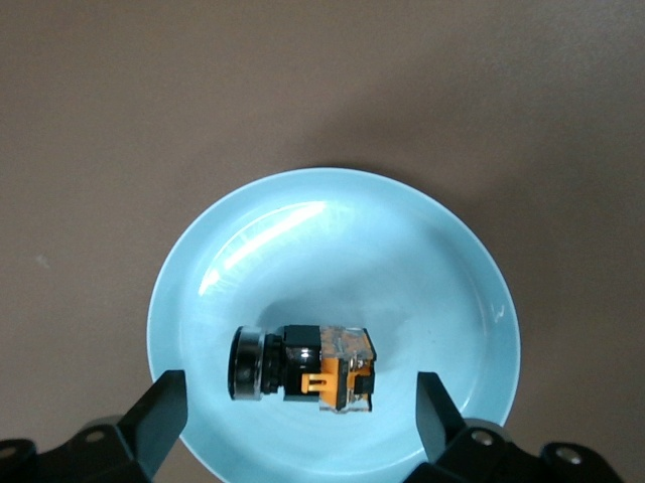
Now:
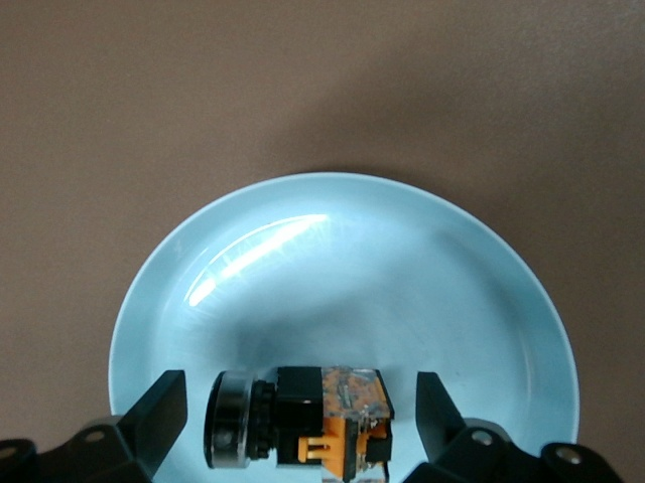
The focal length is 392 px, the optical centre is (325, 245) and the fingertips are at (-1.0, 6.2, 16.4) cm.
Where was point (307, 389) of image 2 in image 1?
[308, 340]
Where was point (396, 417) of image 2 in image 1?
[378, 360]
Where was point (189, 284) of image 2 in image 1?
[212, 258]
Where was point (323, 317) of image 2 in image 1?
[322, 285]
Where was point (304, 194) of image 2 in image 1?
[309, 185]
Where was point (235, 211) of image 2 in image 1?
[251, 199]
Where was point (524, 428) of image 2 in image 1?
[478, 385]
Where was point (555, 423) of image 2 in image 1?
[502, 382]
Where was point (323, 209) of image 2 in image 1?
[323, 198]
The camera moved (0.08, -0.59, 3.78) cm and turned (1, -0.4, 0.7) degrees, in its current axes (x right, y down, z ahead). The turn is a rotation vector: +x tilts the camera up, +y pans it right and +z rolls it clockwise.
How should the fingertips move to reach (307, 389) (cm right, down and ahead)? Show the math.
Same point in image 1: (308, 340)
Lens distortion: small
Without the rotation = (308, 340) rotated by (-1, 0.4, -0.7) degrees = (312, 347)
Disparity in y = 347 − 389 = -42 px
Pixels from centre = 347 − 245 = 102 px
Depth = (focal length × move down − pixels from centre × move ahead) / disparity = (392 × (-0.59) − 102 × 3.78) / (-42) = (-231.28 − 385.56) / (-42) = -616.84 / (-42) = 14.7 cm
Right of the camera = (x − centre x) × depth / focal length = (307 − 325) × 14.7 / 392 = -0.7 cm
Down from the camera = (y − centre y) × depth / focal length = (389 − 245) × 14.7 / 392 = 5.4 cm
Offset = (right, down, depth) − fingertips = (-0.7, 5.4, 14.7) − (-1.0, 6.2, 16.4) = (0.3, -0.8, -1.7) cm
Between the fingers? yes
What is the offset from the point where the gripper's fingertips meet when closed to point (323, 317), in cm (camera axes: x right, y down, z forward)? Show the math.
Same point in image 1: (322, 285)
Lens distortion: small
Without the rotation = (322, 285) rotated by (-1, 0.4, -0.7) degrees = (325, 292)
Disparity in y = 292 − 317 = -25 px
Pixels from centre = 292 − 245 = 47 px
Depth = (focal length × move down − pixels from centre × move ahead) / disparity = (392 × (-0.59) − 47 × 3.78) / (-25) = (-231.28 − 177.66) / (-25) = -408.94 / (-25) = 16.4 cm
Right of the camera = (x − centre x) × depth / focal length = (323 − 325) × 16.4 / 392 = -0.1 cm
Down from the camera = (y − centre y) × depth / focal length = (317 − 245) × 16.4 / 392 = 3.0 cm
Offset = (right, down, depth) − fingertips = (-0.1, 3.0, 16.4) − (-1.0, 6.2, 16.4) = (0.9, -3.2, 0.0) cm
Between the fingers? no
